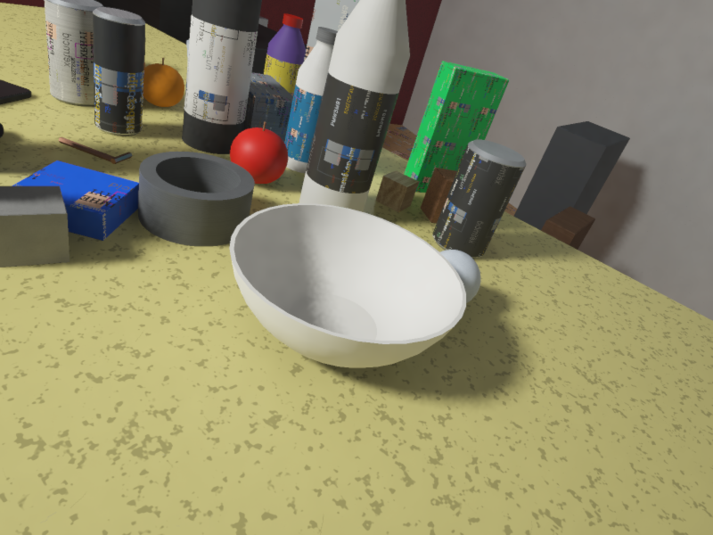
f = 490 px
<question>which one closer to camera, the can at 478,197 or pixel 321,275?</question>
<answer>Pixel 321,275.</answer>
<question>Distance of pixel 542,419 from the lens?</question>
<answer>37.4 cm.</answer>
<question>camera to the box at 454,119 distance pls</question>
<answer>65.4 cm.</answer>
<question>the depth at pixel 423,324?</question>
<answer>39.2 cm.</answer>
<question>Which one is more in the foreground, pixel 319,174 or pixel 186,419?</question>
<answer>Pixel 186,419.</answer>
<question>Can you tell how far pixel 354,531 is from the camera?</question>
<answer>26.2 cm.</answer>
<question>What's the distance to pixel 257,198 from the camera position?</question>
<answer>55.6 cm.</answer>
